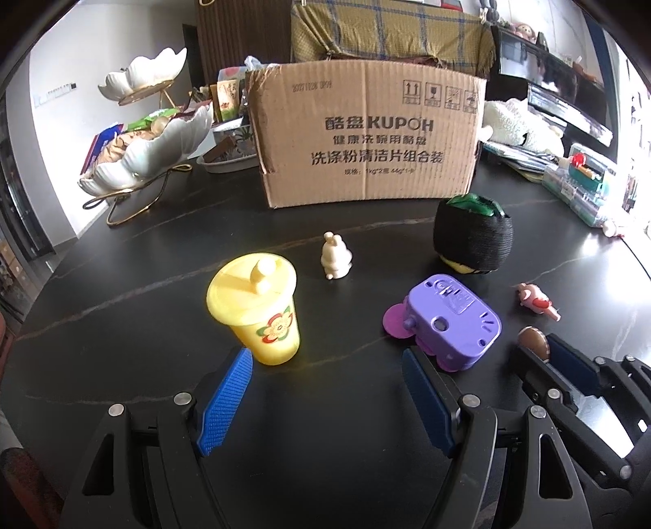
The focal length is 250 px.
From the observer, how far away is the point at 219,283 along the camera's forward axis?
0.365 ft

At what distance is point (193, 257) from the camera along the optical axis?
21.9cm

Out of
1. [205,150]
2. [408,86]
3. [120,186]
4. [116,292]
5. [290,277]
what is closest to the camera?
[290,277]

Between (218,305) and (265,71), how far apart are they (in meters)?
0.193

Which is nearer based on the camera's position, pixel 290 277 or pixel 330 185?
pixel 290 277

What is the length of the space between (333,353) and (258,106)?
0.208m

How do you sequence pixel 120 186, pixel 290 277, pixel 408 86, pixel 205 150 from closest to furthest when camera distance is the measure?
pixel 290 277
pixel 408 86
pixel 120 186
pixel 205 150

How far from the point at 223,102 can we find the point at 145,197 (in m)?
1.177

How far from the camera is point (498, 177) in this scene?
312 millimetres

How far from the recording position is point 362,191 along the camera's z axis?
249 mm

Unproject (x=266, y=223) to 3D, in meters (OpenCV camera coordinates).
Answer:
(-0.060, -0.060, 0.245)

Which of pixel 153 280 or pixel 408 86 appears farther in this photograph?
pixel 153 280

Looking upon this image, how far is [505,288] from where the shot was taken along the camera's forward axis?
0.163 metres

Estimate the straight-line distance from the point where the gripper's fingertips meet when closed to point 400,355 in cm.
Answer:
4.5

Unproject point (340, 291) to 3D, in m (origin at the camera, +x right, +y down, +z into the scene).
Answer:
(0.010, 0.006, 0.177)

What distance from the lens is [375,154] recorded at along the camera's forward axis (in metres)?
0.218

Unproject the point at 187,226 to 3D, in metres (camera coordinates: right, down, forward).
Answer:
(-0.166, -0.068, 0.263)

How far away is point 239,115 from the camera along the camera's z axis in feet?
3.877

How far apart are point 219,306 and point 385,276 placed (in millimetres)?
122

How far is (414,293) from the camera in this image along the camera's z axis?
0.444ft

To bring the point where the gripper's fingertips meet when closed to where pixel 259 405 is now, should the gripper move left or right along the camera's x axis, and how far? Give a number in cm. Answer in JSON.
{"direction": "left", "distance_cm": 3.6}

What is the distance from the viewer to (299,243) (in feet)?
0.714

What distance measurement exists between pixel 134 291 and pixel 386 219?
0.259 meters

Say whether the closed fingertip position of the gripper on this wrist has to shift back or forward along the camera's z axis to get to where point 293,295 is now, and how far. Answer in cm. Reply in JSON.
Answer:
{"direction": "forward", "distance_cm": 4.7}

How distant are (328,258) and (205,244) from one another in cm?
14.0

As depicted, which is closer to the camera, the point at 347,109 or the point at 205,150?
the point at 347,109

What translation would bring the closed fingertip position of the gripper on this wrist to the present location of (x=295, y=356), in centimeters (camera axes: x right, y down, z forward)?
(-1.8, 0.9, 1.4)
